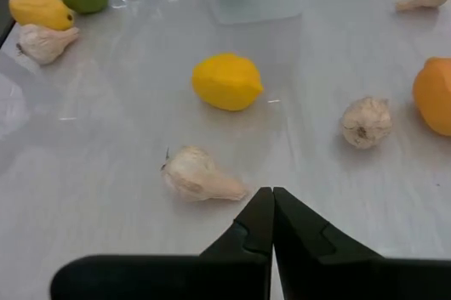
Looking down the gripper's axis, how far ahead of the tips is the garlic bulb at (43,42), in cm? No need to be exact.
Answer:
About 23 cm, forward only.
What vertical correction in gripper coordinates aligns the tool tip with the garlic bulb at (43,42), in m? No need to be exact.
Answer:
Shift 0.06 m up.
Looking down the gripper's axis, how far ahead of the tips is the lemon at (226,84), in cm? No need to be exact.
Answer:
About 15 cm, forward only.
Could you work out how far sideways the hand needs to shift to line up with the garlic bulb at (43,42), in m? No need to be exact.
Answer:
Estimate: 0.24 m left.
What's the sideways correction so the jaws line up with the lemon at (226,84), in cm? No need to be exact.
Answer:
Roughly 3 cm left.
